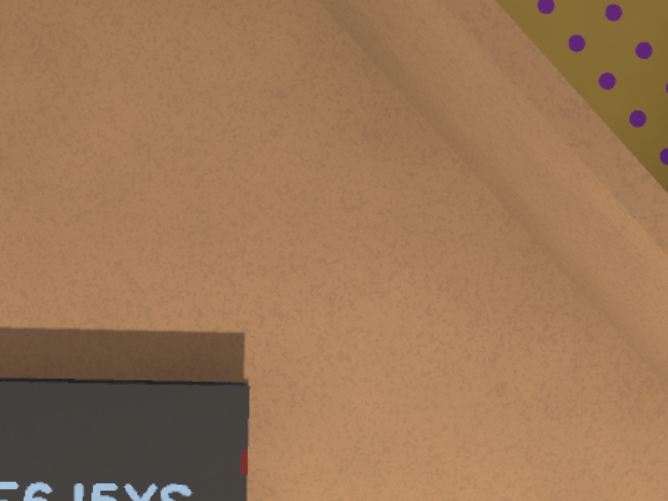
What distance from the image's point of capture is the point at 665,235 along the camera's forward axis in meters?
0.331

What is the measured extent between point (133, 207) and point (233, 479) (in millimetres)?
91

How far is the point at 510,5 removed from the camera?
0.449 m

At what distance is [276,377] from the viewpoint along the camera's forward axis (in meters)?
0.439

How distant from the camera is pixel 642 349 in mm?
438

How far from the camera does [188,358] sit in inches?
17.19

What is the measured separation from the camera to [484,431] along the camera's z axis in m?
0.445

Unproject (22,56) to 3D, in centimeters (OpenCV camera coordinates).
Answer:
(-9.8, -6.1, 43.2)

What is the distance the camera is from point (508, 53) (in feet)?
1.073

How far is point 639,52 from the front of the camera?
453 mm

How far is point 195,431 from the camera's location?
1.394ft

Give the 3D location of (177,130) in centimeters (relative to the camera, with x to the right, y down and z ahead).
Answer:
(-5.0, -3.8, 43.6)

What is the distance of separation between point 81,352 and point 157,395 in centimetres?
3.0

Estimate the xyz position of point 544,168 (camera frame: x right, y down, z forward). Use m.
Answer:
(0.055, -0.022, 0.364)
